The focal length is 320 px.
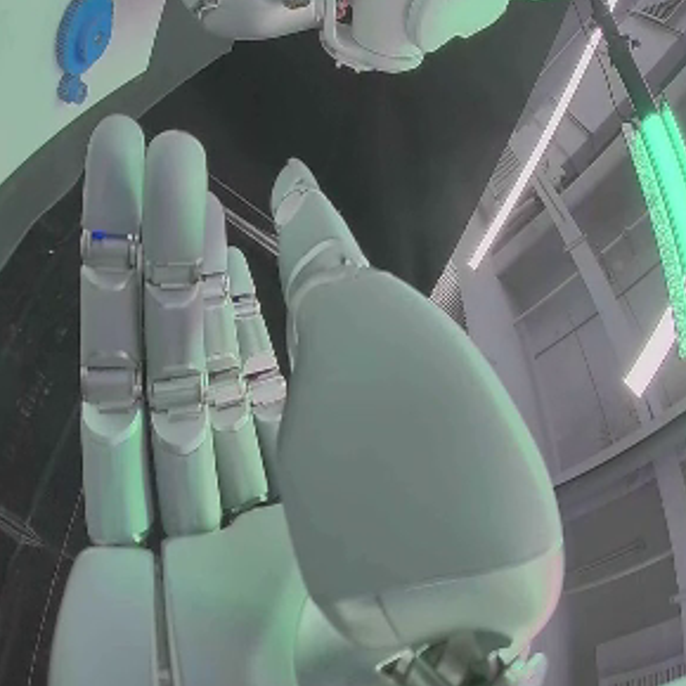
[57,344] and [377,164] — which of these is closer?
[57,344]

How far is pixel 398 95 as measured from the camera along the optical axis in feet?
3.535

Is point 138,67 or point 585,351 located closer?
point 138,67

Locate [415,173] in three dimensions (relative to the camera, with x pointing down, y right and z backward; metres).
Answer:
(-0.565, 0.309, -1.243)

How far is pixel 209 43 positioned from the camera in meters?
0.463

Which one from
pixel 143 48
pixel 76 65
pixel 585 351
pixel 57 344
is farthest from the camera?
pixel 585 351

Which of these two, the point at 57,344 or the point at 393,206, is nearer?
the point at 57,344

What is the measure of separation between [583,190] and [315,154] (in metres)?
2.847

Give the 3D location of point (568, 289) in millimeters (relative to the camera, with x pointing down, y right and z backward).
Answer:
(-350, 2079, -2498)

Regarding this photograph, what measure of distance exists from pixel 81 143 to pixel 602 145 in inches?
150.61

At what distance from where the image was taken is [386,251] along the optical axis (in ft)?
4.560

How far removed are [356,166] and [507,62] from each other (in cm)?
79.7

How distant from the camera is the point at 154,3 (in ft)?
0.739

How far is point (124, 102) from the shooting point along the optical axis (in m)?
0.292

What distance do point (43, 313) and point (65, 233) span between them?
0.219 metres

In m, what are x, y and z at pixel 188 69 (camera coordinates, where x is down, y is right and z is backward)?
(-0.387, -0.275, -0.440)

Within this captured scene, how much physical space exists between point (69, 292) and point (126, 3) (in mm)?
712

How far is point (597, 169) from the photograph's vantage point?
7.679 feet

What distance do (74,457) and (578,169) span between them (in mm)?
3872

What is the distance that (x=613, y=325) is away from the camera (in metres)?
1.733

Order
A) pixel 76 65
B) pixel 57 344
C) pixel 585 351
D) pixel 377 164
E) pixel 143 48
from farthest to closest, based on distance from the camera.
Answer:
pixel 585 351 → pixel 377 164 → pixel 57 344 → pixel 143 48 → pixel 76 65

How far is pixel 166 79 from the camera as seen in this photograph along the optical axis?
0.380 metres

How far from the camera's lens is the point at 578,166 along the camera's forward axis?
98.13 inches
